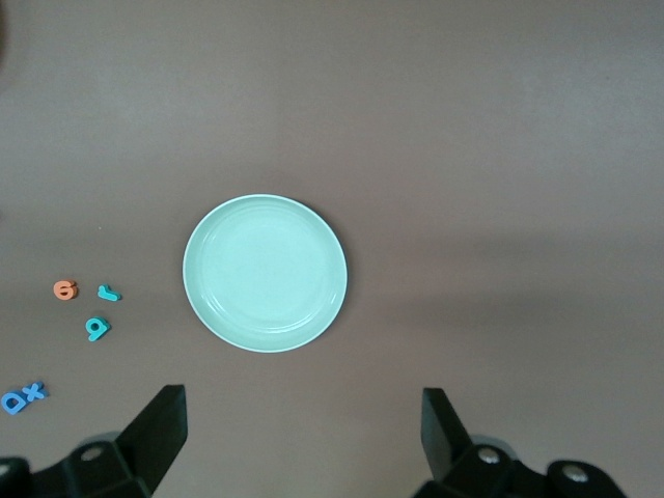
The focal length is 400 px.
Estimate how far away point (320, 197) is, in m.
0.486
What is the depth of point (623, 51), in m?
0.443
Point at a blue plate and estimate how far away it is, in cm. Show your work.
Pixel: (266, 275)
Edge pixels: (191, 236), (338, 310)
Size in the image = sqrt((338 - 191)^2 + (310 - 236)^2) = 165 px
Physical size: about 19.8 cm
Depth = focal length * physical size / size in the image = 400 * 19.8 / 165 = 48.0 cm
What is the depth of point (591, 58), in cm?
44.5
